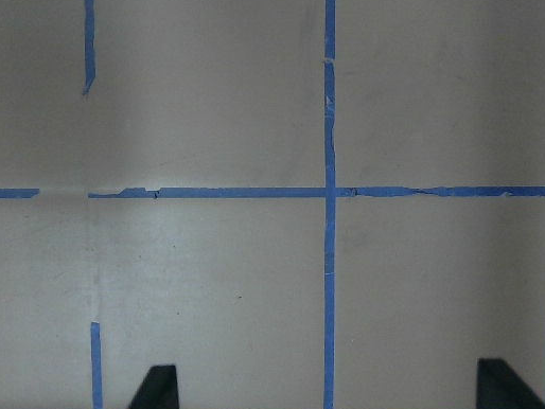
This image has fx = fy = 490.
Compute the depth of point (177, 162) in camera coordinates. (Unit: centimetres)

I'd estimate 51.2 cm.

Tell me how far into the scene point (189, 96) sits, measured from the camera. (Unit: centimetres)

Roughly 50.6 cm.

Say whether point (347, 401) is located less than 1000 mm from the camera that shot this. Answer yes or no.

Yes.

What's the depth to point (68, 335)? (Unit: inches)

Approximately 21.0 in.

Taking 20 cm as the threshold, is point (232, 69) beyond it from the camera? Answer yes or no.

Yes.

